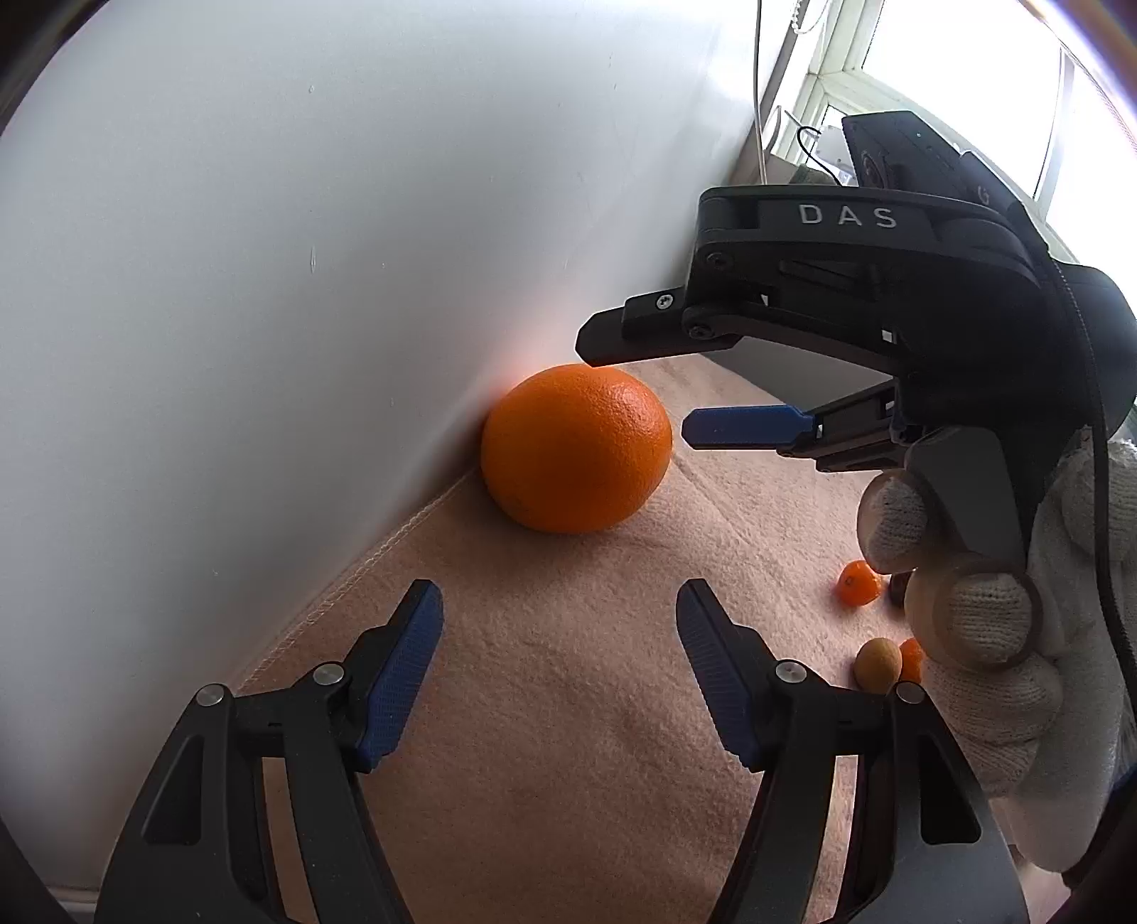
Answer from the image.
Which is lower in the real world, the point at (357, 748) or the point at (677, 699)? the point at (677, 699)
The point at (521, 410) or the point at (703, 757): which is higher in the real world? the point at (521, 410)
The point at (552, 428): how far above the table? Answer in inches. 1.5in
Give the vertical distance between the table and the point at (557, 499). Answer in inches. 0.8in
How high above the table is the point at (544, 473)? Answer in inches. 1.1in
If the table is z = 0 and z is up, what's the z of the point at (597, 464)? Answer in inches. 1.3in
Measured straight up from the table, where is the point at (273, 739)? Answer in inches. 1.2in
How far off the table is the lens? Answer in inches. 4.7in
